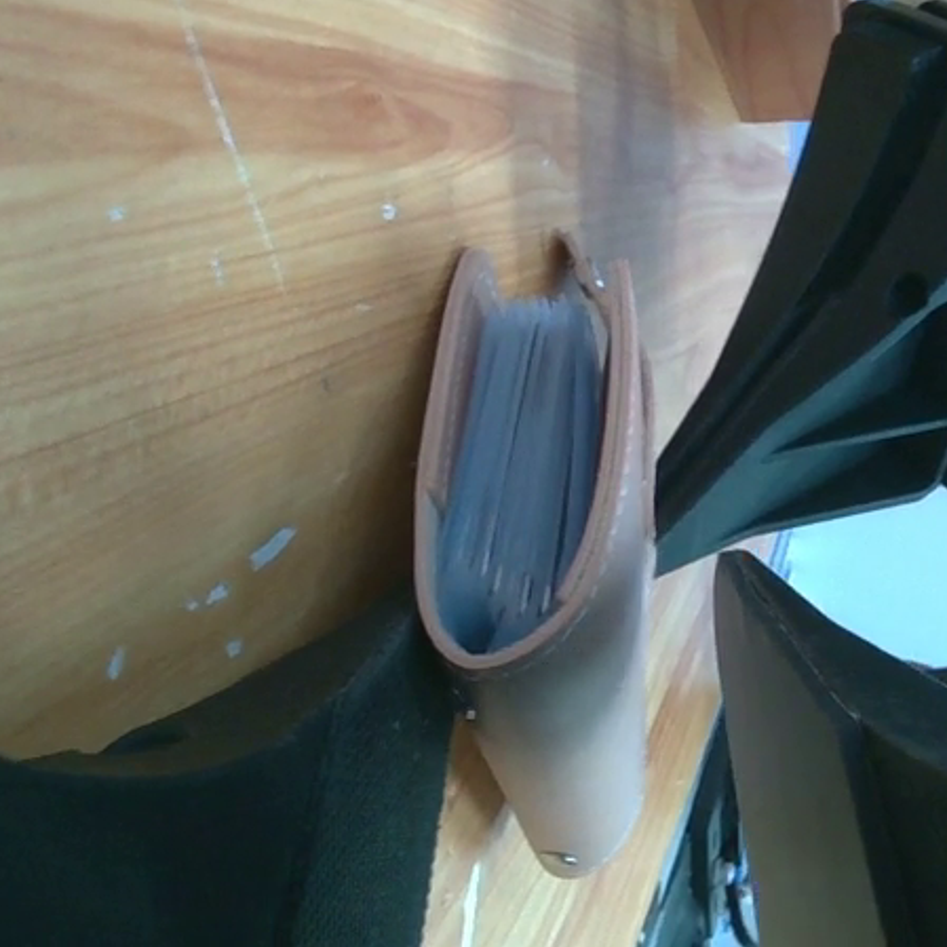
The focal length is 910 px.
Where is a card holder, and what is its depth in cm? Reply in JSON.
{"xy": [532, 517], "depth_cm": 14.1}
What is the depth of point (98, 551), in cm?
8.9
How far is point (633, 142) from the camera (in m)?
0.26
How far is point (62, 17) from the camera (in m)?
0.08
